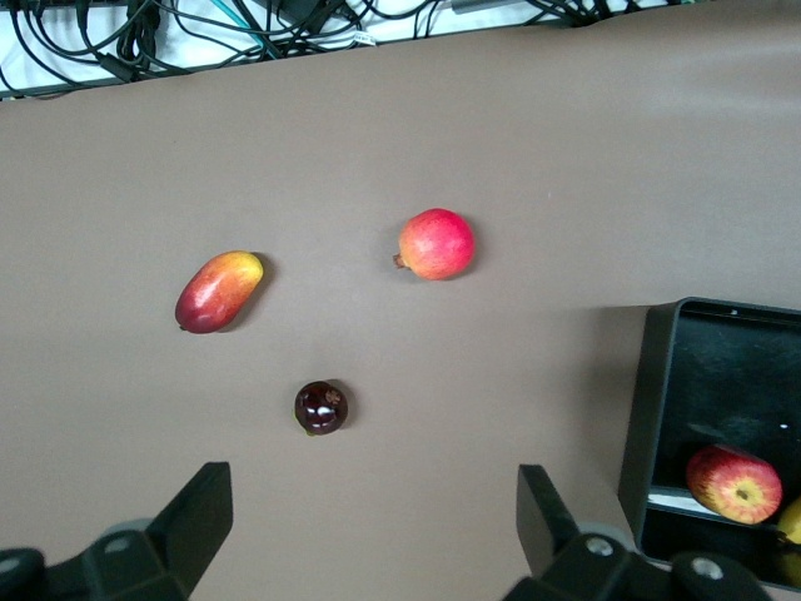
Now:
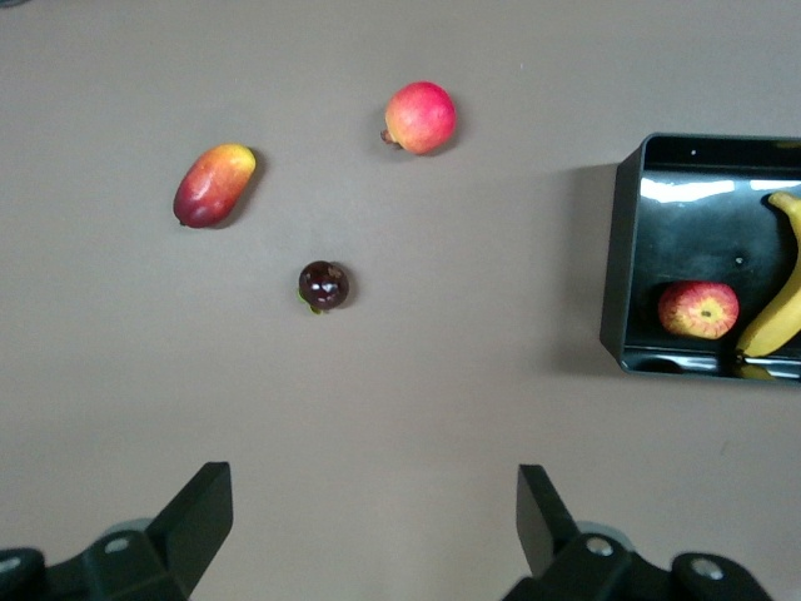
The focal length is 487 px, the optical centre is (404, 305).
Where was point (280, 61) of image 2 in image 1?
[299, 170]
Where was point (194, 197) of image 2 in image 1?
[196, 305]
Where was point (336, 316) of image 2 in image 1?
[331, 438]
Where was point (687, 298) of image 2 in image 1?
[720, 474]
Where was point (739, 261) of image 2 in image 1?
[783, 427]
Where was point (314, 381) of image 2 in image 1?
[303, 503]
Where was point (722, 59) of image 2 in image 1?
[771, 206]
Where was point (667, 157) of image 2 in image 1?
[705, 309]
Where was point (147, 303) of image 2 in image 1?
[141, 400]
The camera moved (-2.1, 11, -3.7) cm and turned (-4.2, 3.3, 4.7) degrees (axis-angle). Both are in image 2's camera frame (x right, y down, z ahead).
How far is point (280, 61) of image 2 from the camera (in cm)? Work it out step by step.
Same point in image 1: (299, 170)
Lens distortion: small
Corrected for the turn = (299, 170) rotated by (4.2, -3.3, -4.7) degrees = (254, 139)
Parallax in y = 139 − 61 = 78 px
Pixels from centre = 139 − 305 = -166 px
Depth = (focal length × move down − pixels from centre × move ahead) ÷ parallax = (487 × 11 − (-166) × (-3.7)) ÷ 78 = (5357 − 614.2) ÷ 78 = 4742.8 ÷ 78 = 60.8 cm
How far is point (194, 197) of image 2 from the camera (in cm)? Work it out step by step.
Same point in image 1: (196, 305)
Lens distortion: small
Corrected for the turn = (196, 305) rotated by (4.2, -3.3, -4.7) degrees = (161, 288)
Parallax in y = 288 − 197 = 91 px
Pixels from centre = 288 − 305 = -17 px
Depth = (focal length × move down − pixels from centre × move ahead) ÷ parallax = (487 × 11 − (-17) × (-3.7)) ÷ 91 = (5357 − 62.9) ÷ 91 = 5294.1 ÷ 91 = 58.2 cm
